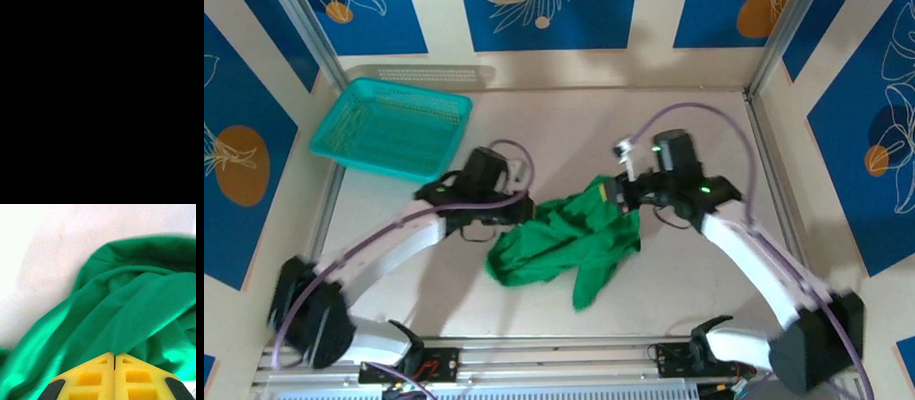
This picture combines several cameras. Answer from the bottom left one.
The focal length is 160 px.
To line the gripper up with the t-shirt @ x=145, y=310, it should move 0.021 m to the right and 0.018 m up.
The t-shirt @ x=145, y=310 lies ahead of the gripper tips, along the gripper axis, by 0.029 m.
